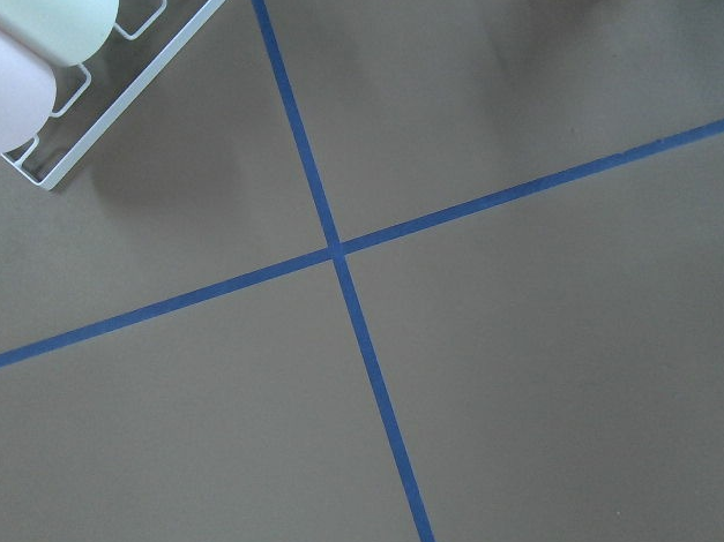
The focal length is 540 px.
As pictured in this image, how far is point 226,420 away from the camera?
399 millimetres

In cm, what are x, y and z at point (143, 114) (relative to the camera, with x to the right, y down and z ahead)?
(-17.6, -12.6, 43.4)

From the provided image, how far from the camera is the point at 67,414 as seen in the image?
40.3 cm

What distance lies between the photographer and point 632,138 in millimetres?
416

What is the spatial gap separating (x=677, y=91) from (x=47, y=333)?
0.52m

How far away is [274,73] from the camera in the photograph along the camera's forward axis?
1.426 feet

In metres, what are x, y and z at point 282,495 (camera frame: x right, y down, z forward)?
(-0.058, 0.164, 0.390)

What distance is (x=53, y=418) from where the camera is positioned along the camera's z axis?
0.40 meters

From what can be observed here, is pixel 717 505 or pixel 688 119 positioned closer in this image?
pixel 717 505

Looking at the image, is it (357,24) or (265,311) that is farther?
(357,24)

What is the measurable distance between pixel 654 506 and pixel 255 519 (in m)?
0.29

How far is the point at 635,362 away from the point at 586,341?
0.04 m

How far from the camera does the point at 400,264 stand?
41.0 centimetres

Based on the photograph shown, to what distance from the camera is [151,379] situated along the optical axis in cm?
40.5

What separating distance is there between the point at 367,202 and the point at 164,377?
0.20 m

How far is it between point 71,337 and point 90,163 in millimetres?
139

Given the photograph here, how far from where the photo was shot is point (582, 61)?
426mm

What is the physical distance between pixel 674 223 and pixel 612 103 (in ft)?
0.34

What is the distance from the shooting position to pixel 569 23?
431mm

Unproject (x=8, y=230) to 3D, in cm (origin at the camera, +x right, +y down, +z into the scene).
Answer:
(-28.0, -3.3, 42.6)

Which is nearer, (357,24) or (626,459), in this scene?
(626,459)
